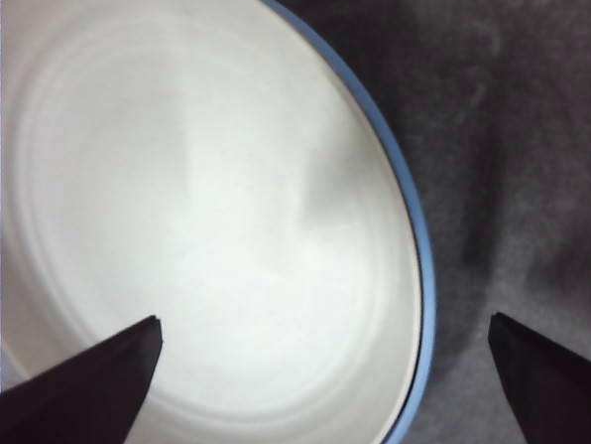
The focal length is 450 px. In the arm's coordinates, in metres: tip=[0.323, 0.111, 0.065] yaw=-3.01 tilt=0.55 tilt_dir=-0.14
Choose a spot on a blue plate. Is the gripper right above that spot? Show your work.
Blue plate: at (427, 292)
Where the gripper would land: (376, 290)
Gap right in the picture ≈ 0.023 m
Gap up in the picture ≈ 0.010 m
Picture right, in the arm's axes = (cos(yaw), sin(yaw)) = (cos(-3.01), sin(-3.01)) = (-0.991, -0.131)
Picture up, in the arm's axes = (-sin(yaw), cos(yaw)) = (0.131, -0.991)
Move = gap right × picture right + gap up × picture up = 0.023 × (-0.991, -0.131) + 0.010 × (0.131, -0.991) = (-0.021, -0.013) m
Target = tip + move = (0.323, 0.111) + (-0.021, -0.013) = (0.302, 0.098) m
Distance to move = √((-0.021)² + (-0.013)²) = 0.025 m
Lined up (within 0.02 m)? 0.025 ≥ 0.02, so no
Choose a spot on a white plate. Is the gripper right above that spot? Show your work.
White plate: at (199, 213)
Where the gripper would land: (376, 290)
Gap right in the picture ≈ -0.078 m
Gap up in the picture ≈ 0.017 m
Picture right, in the arm's axes = (cos(yaw), sin(yaw)) = (cos(-3.01), sin(-3.01)) = (-0.991, -0.131)
Picture up, in the arm's axes = (-sin(yaw), cos(yaw)) = (0.131, -0.991)
Move = gap right × picture right + gap up × picture up = -0.078 × (-0.991, -0.131) + 0.017 × (0.131, -0.991) = (0.080, -0.007) m
Target = tip + move = (0.323, 0.111) + (0.080, -0.007) = (0.403, 0.104) m
Distance to move = √(0.080² + (-0.007)²) = 0.080 m
Lined up (within 0.02 m)? 0.080 ≥ 0.02, so no
